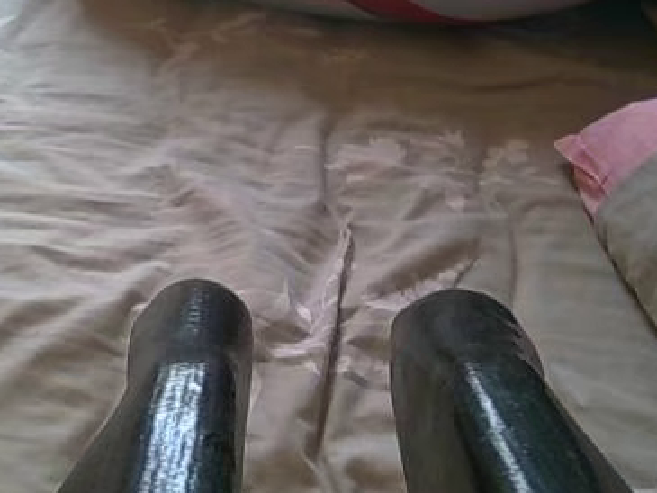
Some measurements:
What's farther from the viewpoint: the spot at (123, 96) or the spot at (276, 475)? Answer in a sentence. The spot at (123, 96) is more distant.
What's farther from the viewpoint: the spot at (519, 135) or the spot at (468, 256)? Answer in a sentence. The spot at (519, 135) is more distant.
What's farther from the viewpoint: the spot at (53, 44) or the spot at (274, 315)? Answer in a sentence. The spot at (53, 44) is more distant.
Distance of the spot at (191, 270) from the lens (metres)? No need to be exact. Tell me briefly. 0.50 metres or so.
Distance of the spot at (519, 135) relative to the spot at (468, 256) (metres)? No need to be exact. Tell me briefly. About 0.17 metres.
